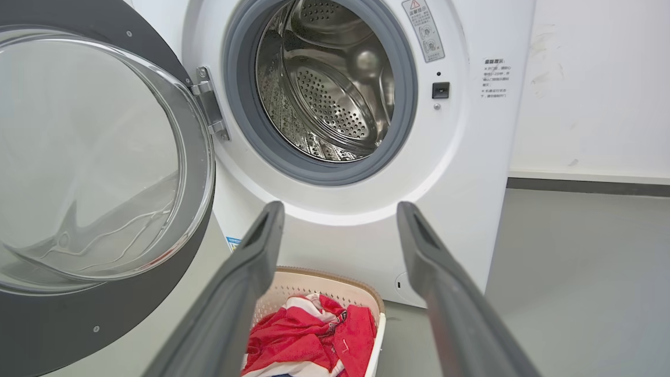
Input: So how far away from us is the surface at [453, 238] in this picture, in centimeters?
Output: It's 50 centimeters away.
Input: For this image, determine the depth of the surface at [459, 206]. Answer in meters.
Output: That's 0.46 meters.
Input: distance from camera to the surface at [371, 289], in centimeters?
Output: It's about 53 centimeters away.
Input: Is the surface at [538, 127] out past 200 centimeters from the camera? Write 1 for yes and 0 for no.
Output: 0
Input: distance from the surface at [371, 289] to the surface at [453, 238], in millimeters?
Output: That's roughly 174 millimeters.
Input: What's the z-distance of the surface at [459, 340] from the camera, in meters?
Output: I'd estimate 0.06 meters.
